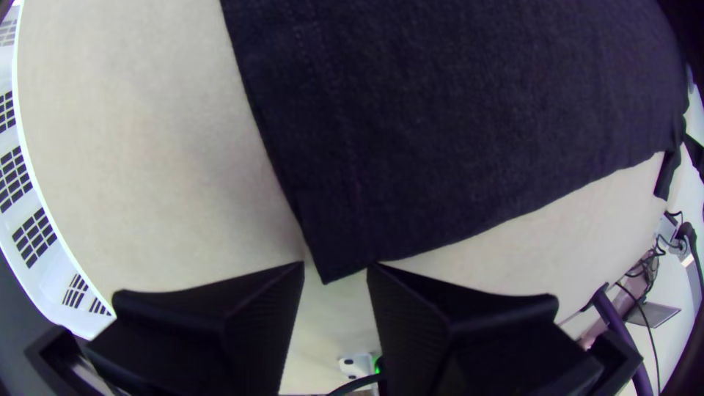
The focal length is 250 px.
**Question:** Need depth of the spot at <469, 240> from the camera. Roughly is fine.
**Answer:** 12 cm

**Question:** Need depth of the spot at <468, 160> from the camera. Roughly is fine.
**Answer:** 9 cm

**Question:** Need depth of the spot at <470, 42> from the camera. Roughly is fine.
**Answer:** 7 cm

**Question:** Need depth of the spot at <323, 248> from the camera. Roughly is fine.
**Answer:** 11 cm

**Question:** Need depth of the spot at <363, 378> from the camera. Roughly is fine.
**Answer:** 13 cm

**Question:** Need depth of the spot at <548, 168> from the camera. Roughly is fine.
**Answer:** 10 cm

